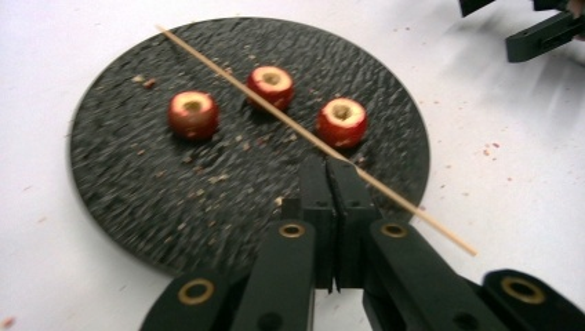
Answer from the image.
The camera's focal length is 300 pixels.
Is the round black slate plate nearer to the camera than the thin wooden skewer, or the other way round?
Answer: the round black slate plate
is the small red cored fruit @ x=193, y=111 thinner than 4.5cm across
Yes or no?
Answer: yes
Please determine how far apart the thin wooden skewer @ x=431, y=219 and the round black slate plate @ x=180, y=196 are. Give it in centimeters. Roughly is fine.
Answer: 14cm
